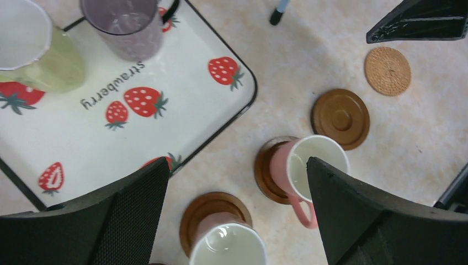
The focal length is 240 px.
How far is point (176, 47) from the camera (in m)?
0.386
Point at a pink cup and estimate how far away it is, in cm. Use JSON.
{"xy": [315, 146], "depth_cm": 30.6}
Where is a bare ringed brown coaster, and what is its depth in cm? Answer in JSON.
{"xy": [340, 120], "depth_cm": 41.8}
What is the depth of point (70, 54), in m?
0.295
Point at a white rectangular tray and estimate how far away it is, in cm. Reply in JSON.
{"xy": [57, 139], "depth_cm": 33.6}
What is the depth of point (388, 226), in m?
0.069
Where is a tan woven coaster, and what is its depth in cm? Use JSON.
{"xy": [387, 69], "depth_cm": 45.2}
